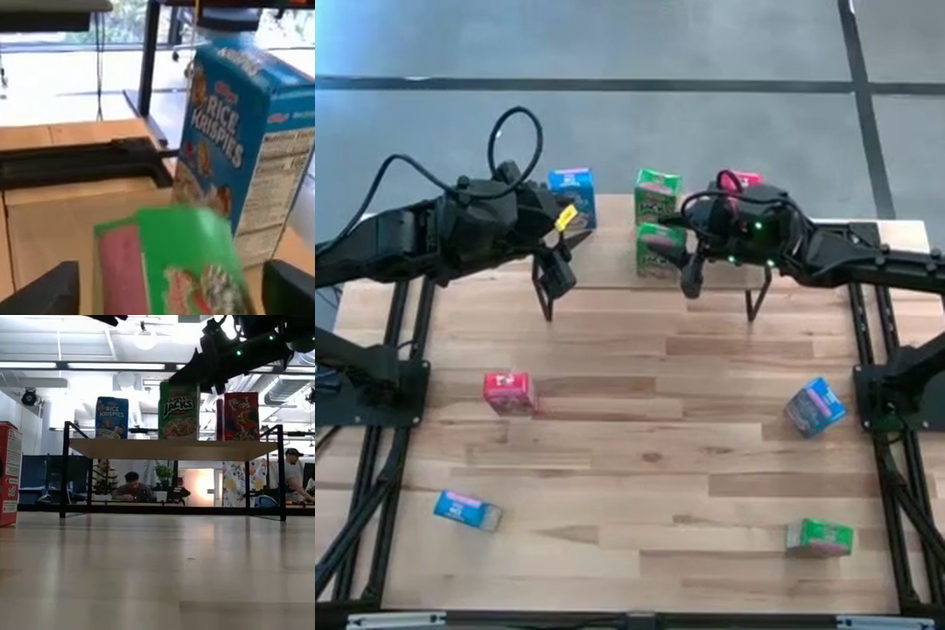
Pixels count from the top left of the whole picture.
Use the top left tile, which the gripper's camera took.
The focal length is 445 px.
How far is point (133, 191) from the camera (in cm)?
60.8
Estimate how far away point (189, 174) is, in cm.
29.8
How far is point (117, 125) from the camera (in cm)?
76.1
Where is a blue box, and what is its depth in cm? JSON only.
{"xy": [252, 140], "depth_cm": 22.9}
